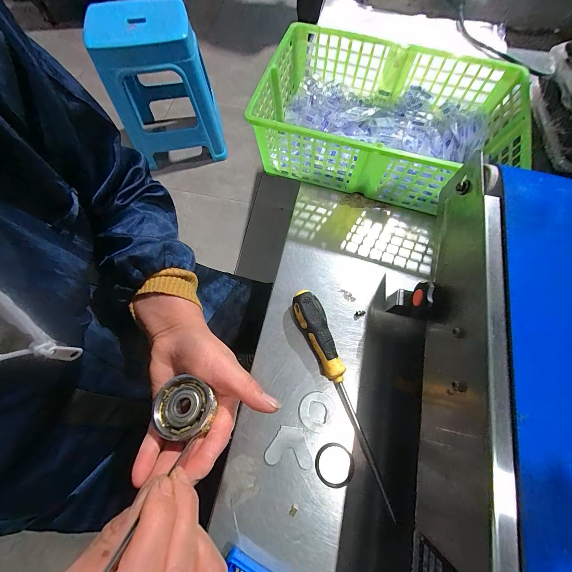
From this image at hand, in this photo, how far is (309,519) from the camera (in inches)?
10.39

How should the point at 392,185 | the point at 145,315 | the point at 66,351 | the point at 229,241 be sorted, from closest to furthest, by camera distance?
the point at 66,351 < the point at 145,315 < the point at 392,185 < the point at 229,241

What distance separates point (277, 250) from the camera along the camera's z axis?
113.6cm

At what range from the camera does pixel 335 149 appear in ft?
1.10

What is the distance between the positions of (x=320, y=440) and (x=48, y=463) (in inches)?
10.96

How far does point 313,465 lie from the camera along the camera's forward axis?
279 mm

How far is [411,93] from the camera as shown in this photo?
0.42 meters

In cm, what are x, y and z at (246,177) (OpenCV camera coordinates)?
(-18.9, -51.3, 122.8)

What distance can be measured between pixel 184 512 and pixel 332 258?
11.85 inches

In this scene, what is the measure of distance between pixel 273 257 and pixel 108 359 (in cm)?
89.3

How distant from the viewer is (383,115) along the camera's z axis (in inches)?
16.63

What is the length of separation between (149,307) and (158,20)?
117.1cm

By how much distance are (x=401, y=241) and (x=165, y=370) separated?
344 mm

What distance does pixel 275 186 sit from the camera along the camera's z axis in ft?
3.94

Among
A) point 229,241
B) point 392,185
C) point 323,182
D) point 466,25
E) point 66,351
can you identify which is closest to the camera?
point 66,351

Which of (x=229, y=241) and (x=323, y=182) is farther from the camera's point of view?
(x=229, y=241)

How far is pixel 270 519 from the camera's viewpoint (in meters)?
0.26

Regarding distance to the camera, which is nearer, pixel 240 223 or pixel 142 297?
pixel 142 297

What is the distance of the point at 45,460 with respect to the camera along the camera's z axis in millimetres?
252

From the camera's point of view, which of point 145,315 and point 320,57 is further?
point 320,57

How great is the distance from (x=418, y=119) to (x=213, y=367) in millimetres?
481

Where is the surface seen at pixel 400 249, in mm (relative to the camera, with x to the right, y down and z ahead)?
(165, -53, 373)

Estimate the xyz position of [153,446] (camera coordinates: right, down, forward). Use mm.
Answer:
(-104, 126, 203)
